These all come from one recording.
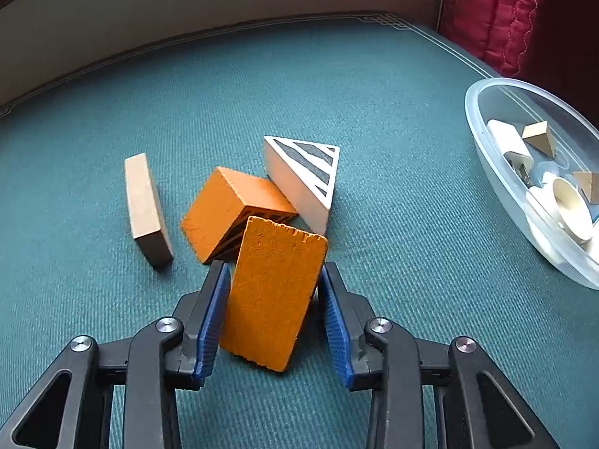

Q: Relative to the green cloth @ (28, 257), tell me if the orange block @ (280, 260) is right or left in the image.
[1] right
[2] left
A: 1
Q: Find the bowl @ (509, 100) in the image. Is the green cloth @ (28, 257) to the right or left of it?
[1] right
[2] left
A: 2
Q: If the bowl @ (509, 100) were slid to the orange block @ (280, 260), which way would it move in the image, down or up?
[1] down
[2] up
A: 1
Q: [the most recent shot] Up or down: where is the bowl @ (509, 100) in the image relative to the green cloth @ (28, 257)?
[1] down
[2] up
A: 2
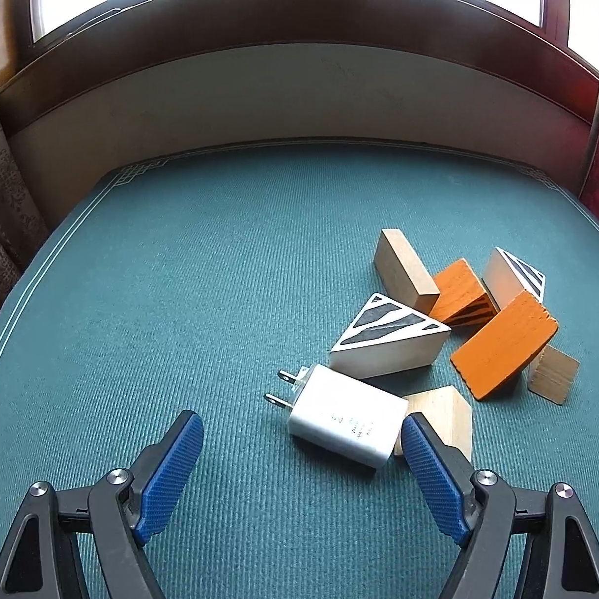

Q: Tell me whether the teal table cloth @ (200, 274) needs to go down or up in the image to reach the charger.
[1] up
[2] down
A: 2
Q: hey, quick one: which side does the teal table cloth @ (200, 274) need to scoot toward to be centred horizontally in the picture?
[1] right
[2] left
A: 1
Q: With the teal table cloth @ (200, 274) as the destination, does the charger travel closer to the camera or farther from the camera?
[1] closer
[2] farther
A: 2
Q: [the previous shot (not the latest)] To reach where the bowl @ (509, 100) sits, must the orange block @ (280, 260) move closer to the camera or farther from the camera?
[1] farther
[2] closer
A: 1
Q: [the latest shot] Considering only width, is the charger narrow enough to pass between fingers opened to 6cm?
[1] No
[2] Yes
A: 2
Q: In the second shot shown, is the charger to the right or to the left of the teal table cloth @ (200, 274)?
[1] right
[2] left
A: 1
